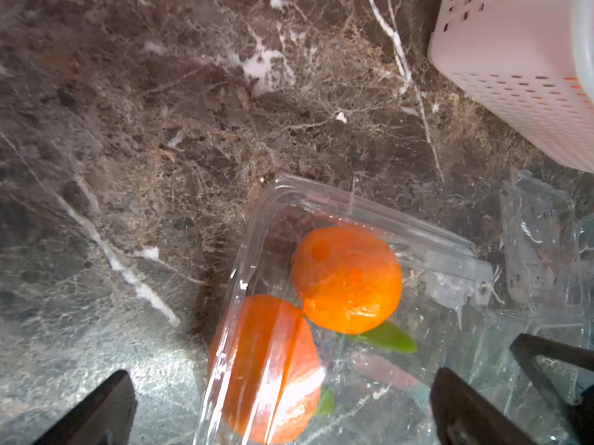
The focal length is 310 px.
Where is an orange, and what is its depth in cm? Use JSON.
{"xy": [346, 274], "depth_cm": 15.1}
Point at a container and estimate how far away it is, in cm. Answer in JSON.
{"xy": [370, 432], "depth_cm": 26.8}
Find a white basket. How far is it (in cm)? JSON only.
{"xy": [512, 43], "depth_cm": 17.1}
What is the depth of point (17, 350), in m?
0.135
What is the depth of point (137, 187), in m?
0.150
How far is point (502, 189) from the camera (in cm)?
32.0
